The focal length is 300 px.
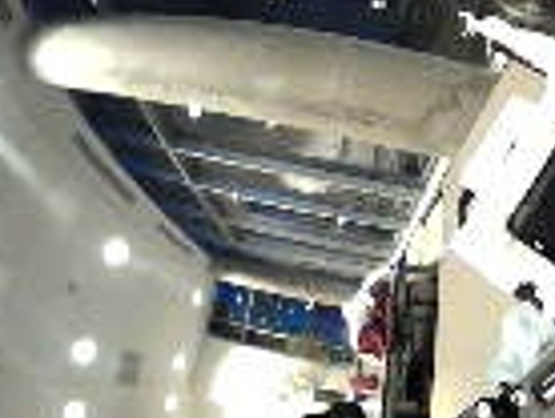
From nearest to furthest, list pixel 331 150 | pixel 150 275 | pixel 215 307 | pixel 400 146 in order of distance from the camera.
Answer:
1. pixel 400 146
2. pixel 331 150
3. pixel 150 275
4. pixel 215 307

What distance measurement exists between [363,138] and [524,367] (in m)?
1.650

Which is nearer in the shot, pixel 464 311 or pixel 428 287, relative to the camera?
pixel 464 311

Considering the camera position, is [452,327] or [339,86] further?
[339,86]

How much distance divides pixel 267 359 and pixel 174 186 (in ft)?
12.974

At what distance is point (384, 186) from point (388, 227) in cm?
106.2

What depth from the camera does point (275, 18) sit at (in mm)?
2624

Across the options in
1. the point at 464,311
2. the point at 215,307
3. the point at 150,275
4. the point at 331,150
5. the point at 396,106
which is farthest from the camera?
the point at 215,307

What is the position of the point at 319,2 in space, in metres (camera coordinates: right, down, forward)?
(0.222, -1.757, 2.317)

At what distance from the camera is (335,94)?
1.525 meters

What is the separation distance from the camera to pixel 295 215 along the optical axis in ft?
17.219

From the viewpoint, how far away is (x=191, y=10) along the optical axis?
285.6 centimetres

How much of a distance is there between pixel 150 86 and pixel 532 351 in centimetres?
224.5

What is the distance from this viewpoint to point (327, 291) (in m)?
6.487

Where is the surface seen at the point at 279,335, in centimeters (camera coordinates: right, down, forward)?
(-9.3, 274.3, 676.4)

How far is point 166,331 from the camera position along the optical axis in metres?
5.794

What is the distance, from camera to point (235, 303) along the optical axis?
7.305 metres

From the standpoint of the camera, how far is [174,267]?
600.8 cm

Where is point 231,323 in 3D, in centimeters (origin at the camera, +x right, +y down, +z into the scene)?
(-114.5, 252.5, 708.8)

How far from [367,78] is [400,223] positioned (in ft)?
9.960

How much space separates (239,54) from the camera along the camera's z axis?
1630 mm

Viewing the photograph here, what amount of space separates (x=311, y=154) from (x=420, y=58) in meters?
2.185

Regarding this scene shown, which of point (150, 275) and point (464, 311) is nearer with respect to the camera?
point (464, 311)
